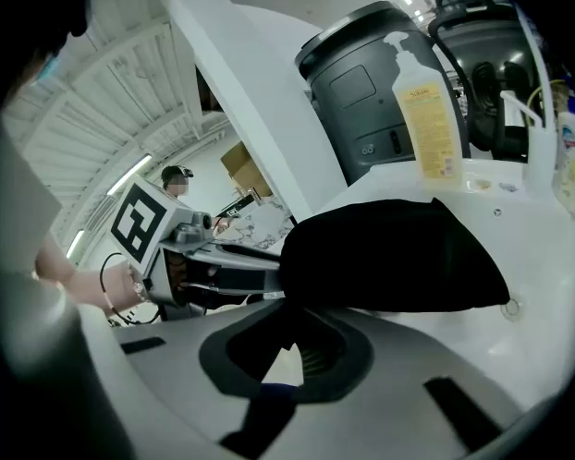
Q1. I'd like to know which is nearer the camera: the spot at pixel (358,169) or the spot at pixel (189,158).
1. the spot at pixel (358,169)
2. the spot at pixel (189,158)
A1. 1.

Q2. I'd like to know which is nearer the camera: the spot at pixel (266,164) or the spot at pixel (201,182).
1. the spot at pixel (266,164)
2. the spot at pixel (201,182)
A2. 1.

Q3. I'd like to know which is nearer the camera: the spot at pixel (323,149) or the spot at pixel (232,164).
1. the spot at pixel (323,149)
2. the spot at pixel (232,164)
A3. 1.

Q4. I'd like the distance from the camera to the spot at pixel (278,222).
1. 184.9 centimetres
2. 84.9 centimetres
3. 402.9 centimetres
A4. 2.

